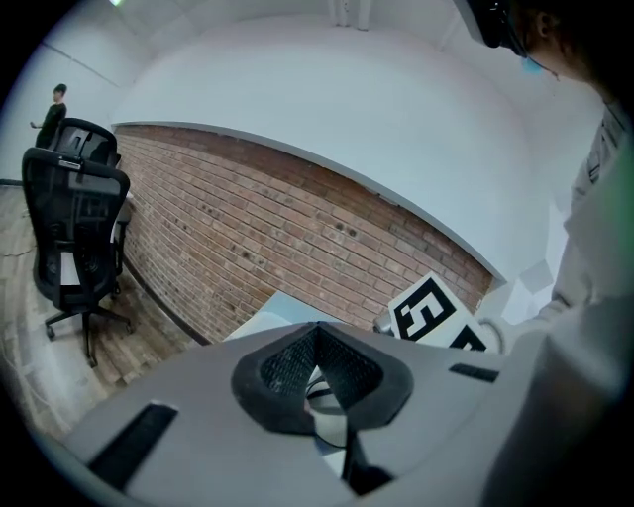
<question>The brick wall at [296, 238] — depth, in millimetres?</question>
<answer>roughly 735 mm</answer>
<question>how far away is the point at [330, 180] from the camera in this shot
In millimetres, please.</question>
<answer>roughly 694 mm</answer>
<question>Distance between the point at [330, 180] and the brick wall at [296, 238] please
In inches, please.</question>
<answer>roughly 13.0 in</answer>
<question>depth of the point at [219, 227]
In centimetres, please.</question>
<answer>roughly 76.4 cm</answer>
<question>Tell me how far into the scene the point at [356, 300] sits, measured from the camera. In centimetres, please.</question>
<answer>roughly 74.0 cm</answer>
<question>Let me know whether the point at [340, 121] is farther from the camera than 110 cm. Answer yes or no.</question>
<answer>no</answer>
